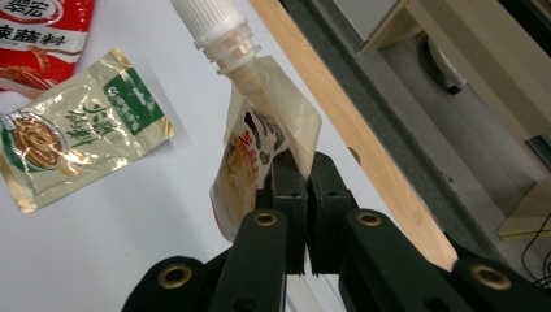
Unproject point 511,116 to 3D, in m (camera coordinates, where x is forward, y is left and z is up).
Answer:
(1.145, -0.967, 0.160)

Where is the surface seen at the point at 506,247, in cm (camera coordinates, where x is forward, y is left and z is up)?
(133.8, -110.5, -44.1)

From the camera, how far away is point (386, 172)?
0.502 metres

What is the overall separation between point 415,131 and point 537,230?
65.2cm

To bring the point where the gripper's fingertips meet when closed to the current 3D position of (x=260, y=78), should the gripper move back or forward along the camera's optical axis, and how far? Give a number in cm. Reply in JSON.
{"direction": "back", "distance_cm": 2.1}

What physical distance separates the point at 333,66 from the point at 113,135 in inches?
50.86

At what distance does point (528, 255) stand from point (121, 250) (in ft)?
5.799

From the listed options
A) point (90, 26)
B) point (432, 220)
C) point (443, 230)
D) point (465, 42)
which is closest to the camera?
point (90, 26)

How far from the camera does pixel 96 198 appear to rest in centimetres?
32.0

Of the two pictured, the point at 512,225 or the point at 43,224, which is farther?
the point at 512,225

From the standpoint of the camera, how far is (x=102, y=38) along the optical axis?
0.403 m

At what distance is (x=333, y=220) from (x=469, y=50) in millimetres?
1425

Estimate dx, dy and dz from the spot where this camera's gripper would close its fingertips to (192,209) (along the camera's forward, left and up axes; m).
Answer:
(0.236, 0.110, -0.061)

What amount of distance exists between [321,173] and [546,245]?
190.9 cm

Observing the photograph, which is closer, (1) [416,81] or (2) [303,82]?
(2) [303,82]

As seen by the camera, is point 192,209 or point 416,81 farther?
point 416,81

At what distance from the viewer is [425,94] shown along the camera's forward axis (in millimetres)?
1605

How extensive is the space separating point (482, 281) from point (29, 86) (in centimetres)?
44.2

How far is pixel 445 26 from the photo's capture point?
1.201 m

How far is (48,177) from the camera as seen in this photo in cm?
30.4

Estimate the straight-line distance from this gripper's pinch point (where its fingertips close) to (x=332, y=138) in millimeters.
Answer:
365

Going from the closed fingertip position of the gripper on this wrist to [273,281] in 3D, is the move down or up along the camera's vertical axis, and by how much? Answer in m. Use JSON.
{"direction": "down", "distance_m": 0.016}

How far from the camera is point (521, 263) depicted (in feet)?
4.377

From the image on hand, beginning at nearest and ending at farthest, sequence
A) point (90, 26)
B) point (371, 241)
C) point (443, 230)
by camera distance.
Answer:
point (371, 241), point (90, 26), point (443, 230)

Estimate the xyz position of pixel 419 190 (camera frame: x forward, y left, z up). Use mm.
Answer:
(1309, -671, -163)

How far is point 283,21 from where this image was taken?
1.879 ft

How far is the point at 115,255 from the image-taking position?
30.3cm
